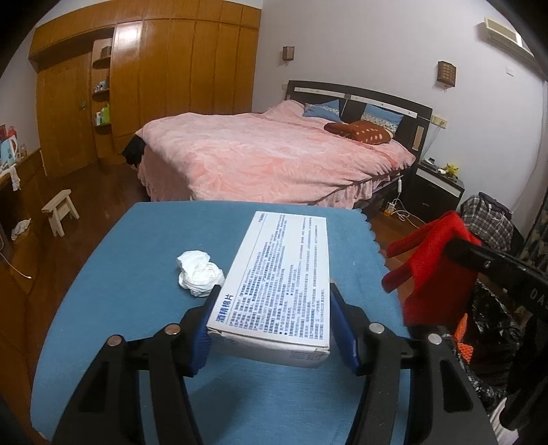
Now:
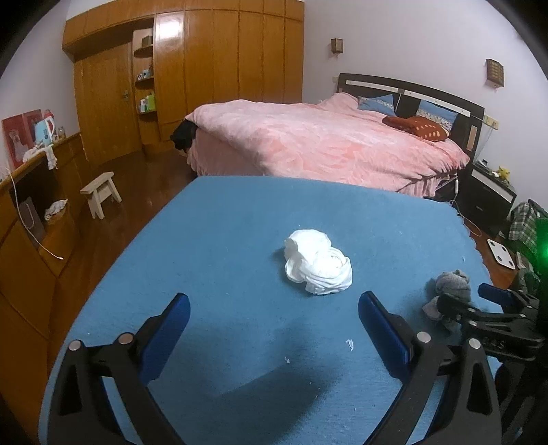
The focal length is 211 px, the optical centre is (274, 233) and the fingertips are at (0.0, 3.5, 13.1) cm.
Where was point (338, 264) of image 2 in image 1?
[212, 275]
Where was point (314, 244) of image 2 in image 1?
[195, 262]
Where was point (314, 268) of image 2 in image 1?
[190, 278]
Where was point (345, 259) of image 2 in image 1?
[218, 270]
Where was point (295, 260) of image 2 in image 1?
[183, 273]
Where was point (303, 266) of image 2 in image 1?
[185, 278]
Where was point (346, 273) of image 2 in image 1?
[216, 281]
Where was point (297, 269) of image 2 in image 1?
[184, 279]
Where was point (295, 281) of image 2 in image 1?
[184, 288]
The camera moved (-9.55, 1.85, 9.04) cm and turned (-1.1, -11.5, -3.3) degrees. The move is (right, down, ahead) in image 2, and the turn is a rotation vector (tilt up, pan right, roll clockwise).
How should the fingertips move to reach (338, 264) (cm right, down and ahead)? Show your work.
Same point in image 1: (212, 275)
Lens distortion: too large to triangulate
Depth: about 19.6 cm
Right of the camera: about 6.3 cm
Down from the camera: about 3.0 cm
From the fingertips = (right, down, depth) - fingertips = (6.3, 3.0, 19.6) - (0.0, 3.5, 13.1) = (6.3, -0.5, 6.5) cm
Would the fingertips close on that exact spot? no
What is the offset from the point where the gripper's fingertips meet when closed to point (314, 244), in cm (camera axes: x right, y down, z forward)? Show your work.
Same point in image 1: (195, 262)
Lens distortion: too large to triangulate
Depth: about 20.2 cm
Right of the camera = (x - centre x) * depth / focal length = (314 - 274) * 20.2 / 211 = 3.8 cm
Down from the camera = (y - centre y) * depth / focal length = (244 - 233) * 20.2 / 211 = 1.1 cm
From the fingertips = (right, down, depth) - fingertips = (3.8, 1.1, 20.2) - (0.0, 3.5, 13.1) = (3.8, -2.4, 7.1) cm
Would the fingertips close on that exact spot? no
